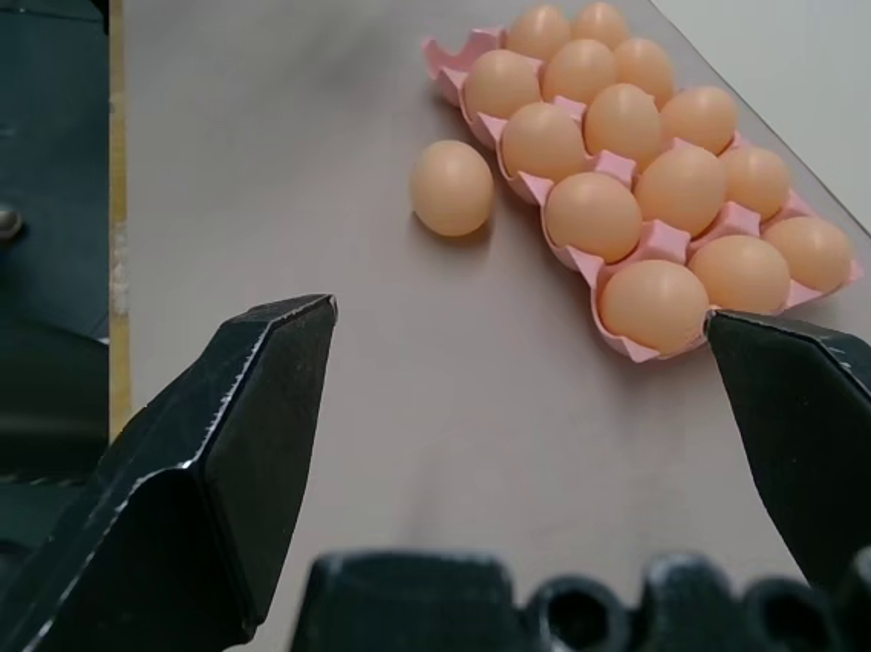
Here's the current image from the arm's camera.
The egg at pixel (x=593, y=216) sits 250 mm from the camera.
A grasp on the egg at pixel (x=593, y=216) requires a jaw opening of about 42 mm.
